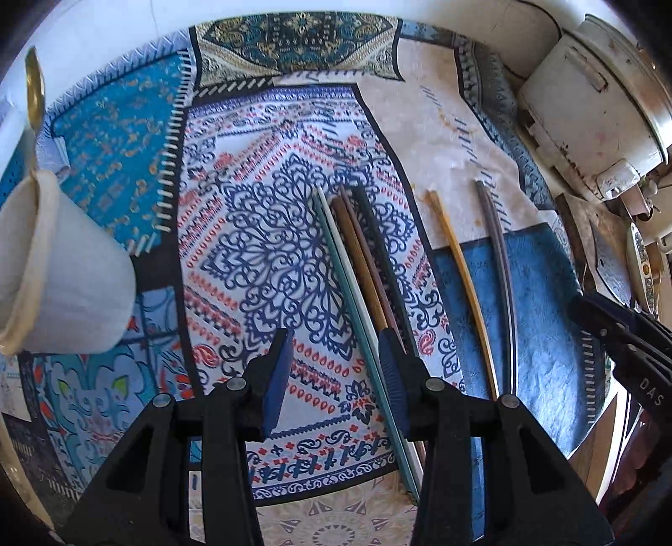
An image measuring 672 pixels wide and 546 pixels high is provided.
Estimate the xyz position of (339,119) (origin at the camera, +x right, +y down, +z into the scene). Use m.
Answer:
(0.003, -0.131, 0.198)

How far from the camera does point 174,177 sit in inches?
6.18

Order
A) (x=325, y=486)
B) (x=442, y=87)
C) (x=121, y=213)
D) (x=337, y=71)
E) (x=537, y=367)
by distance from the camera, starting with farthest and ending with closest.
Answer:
(x=442, y=87), (x=337, y=71), (x=537, y=367), (x=121, y=213), (x=325, y=486)

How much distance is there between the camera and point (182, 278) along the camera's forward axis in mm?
140

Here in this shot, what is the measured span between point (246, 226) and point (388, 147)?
0.131 metres

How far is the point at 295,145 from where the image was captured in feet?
0.594

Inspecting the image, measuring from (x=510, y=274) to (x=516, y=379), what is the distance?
8.9 cm

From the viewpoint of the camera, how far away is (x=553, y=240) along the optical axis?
195 mm

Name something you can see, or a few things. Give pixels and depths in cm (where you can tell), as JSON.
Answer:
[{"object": "white cup", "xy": [55, 273]}, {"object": "gold spoon", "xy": [34, 88]}, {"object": "yellow chopstick", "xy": [468, 285], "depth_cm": 17.0}]

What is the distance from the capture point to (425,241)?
177 mm

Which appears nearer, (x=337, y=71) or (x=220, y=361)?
(x=220, y=361)

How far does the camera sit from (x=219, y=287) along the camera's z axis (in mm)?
143

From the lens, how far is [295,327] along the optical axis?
0.477 feet

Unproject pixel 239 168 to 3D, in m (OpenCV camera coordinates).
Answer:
(-0.069, -0.073, 0.165)

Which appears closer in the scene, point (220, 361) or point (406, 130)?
point (220, 361)

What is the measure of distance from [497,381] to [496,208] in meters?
0.154

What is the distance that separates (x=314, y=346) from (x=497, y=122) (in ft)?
1.193

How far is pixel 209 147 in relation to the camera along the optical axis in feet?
0.552
